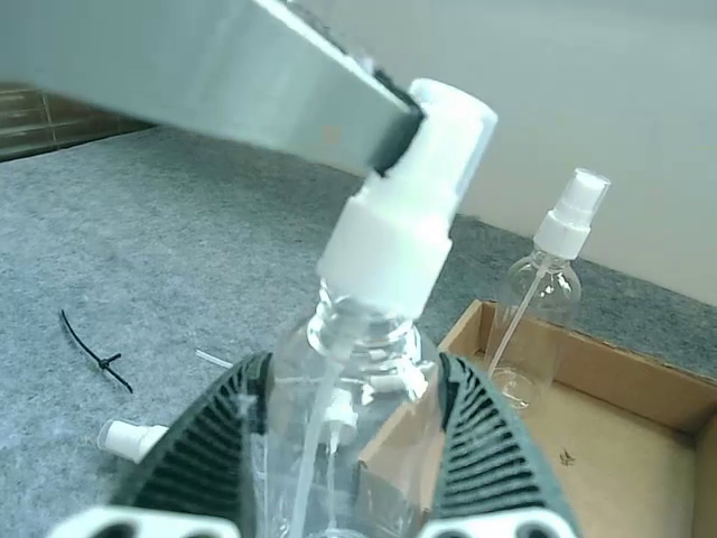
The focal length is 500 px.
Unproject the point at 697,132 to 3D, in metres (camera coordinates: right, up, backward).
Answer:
(0.246, 0.103, -0.382)

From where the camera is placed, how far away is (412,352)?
10.9cm

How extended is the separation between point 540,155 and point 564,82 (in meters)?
0.064

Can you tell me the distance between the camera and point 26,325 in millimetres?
348

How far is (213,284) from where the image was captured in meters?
0.401

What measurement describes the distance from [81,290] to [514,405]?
32.4cm

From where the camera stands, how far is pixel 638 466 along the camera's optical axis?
28.1 centimetres

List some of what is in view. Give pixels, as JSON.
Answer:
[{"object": "clear bottle", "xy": [336, 393]}, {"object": "black zip tie", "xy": [102, 361]}]

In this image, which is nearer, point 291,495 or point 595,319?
point 291,495

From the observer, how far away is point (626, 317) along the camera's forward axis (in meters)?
0.395

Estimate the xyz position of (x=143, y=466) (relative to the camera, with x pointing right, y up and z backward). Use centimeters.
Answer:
(-3.7, -3.2, -8.3)

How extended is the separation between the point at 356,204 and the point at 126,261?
380 millimetres

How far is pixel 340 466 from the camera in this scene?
108mm

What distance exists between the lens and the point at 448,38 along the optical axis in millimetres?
470

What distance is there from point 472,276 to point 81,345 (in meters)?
0.298

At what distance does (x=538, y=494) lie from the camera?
0.259 ft

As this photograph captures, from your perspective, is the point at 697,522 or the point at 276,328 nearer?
the point at 697,522

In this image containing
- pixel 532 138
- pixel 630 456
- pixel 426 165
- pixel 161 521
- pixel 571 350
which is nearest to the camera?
pixel 161 521
